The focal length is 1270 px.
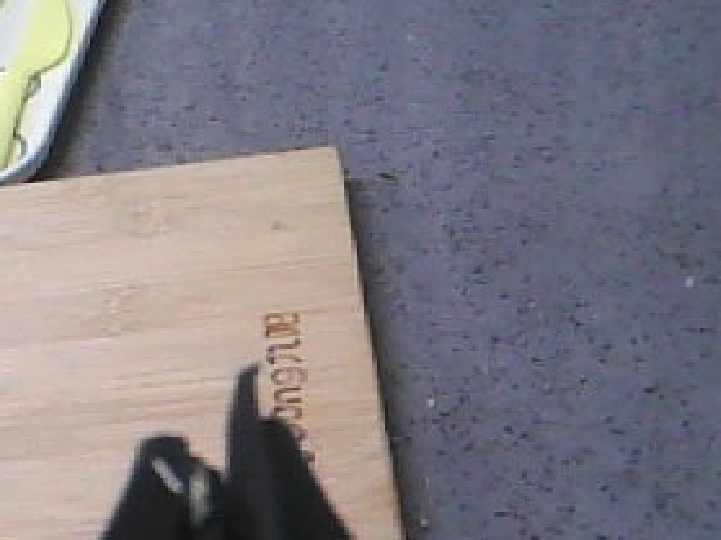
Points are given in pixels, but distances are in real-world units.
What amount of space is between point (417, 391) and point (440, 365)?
12mm

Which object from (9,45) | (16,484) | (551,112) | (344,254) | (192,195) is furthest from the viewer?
(9,45)

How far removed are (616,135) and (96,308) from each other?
19.3cm

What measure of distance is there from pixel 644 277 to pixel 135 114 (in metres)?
0.20

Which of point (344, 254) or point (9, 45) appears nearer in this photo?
point (344, 254)

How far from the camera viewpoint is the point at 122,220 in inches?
15.74

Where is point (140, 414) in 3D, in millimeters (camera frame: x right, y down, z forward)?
(-57, 38, 332)

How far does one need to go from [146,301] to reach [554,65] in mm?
203

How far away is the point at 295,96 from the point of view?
489 millimetres

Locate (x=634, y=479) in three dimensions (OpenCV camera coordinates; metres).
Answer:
(0.066, 0.051, 0.330)

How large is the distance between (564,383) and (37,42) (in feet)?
0.93

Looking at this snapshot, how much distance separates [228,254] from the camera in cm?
38.3

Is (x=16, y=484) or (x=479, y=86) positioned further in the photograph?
(x=479, y=86)

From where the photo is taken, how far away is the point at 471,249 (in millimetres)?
406

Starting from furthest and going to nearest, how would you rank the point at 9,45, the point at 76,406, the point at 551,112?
the point at 9,45 → the point at 551,112 → the point at 76,406

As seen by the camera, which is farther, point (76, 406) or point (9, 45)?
point (9, 45)

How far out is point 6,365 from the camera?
0.35m

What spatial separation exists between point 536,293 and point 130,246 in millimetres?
123

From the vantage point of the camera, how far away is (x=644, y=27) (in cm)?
51.1

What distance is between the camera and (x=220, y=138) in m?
0.47

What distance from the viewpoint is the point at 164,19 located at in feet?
1.80

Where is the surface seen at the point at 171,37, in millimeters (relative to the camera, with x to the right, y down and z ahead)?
(-80, -100, 535)

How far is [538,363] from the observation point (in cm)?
36.3
